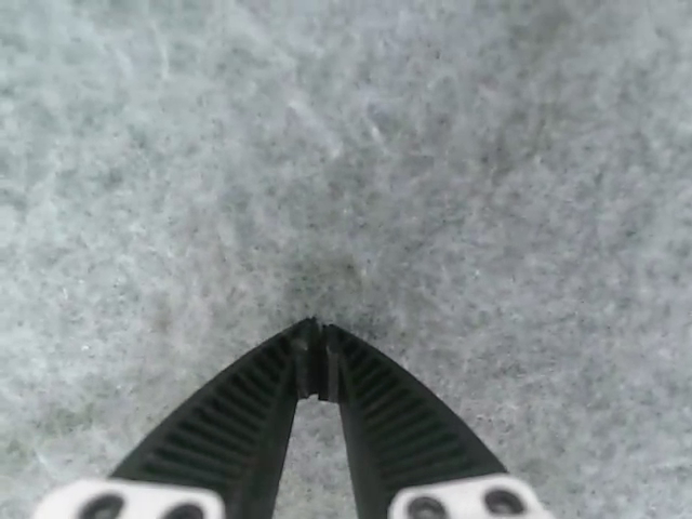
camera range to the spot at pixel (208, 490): 3.0 in
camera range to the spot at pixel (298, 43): 4.3 in
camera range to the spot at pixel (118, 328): 4.9 in
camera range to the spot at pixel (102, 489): 2.8 in
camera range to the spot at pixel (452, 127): 4.5 in
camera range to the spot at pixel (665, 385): 5.1 in
